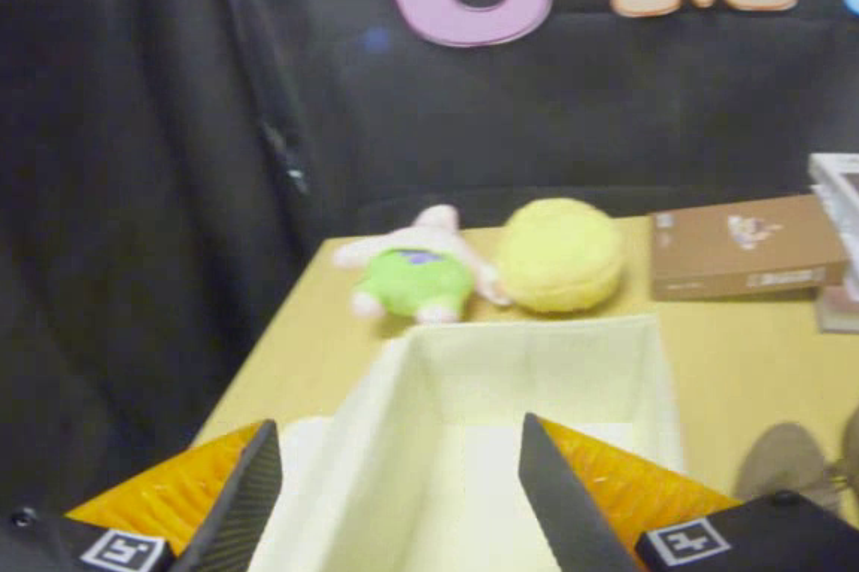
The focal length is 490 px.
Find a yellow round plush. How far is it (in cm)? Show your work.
Location: (562, 245)
Endpoints: (495, 255), (624, 255)
Size in the image = 624 − 495 = 129 px
Physical size ≈ 16.0 cm
Depth = focal length × physical size ÷ size in the image = 490 × 16.0 ÷ 129 = 60.8 cm
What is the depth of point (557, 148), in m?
0.91
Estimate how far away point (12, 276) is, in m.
0.48
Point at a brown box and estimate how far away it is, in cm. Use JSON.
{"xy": [747, 248], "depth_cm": 51.6}
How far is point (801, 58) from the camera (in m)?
0.61
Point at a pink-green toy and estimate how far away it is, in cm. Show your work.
Location: (424, 267)
Endpoints: (350, 305), (475, 253)
Size in the image = √((475 − 350)² + (305 − 253)²) = 135 px
Physical size ≈ 17.7 cm
Depth = focal length × physical size ÷ size in the image = 490 × 17.7 ÷ 135 = 64.2 cm
